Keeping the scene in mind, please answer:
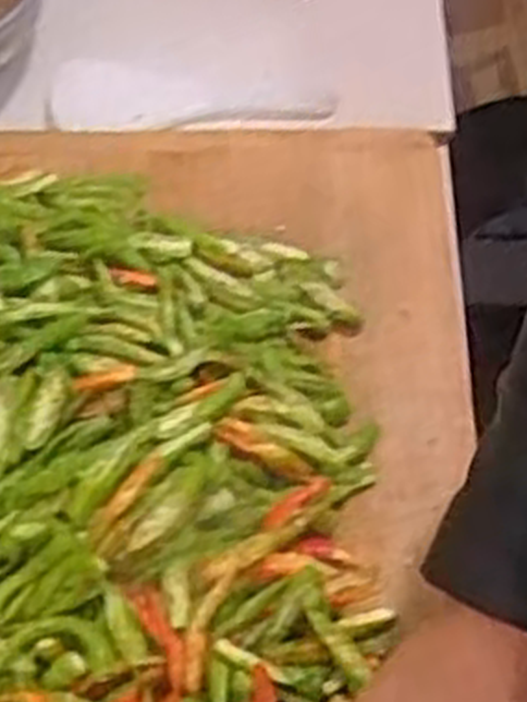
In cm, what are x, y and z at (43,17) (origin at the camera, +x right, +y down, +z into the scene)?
(-15.4, -23.4, 82.3)

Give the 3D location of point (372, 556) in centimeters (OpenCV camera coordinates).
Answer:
(5.7, 10.9, 64.1)

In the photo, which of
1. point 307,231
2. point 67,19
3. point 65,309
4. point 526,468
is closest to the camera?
point 526,468

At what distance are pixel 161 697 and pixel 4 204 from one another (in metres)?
0.330

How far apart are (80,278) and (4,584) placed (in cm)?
19.0

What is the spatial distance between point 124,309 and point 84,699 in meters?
0.219

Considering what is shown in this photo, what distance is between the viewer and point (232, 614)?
0.598 m

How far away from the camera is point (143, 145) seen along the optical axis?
2.614 feet

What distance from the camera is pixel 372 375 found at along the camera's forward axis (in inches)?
27.84

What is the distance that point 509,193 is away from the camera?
1631mm

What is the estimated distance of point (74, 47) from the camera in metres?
0.838

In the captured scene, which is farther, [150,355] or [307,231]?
[307,231]

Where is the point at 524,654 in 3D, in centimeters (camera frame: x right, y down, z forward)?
(9.6, 11.2, 45.3)

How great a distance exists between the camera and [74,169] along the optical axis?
77.0cm

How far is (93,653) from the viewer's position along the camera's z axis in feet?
1.877

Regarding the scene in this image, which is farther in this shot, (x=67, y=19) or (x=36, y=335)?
(x=67, y=19)

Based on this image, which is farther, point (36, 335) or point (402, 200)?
point (402, 200)

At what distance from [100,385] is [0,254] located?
111 mm

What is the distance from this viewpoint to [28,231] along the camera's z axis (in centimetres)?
70.1

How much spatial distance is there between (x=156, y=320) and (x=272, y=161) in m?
0.170

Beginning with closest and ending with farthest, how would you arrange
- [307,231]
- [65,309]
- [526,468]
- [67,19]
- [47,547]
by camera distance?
[526,468]
[47,547]
[65,309]
[307,231]
[67,19]

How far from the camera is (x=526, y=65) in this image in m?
1.991

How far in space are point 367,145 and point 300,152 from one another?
0.146ft
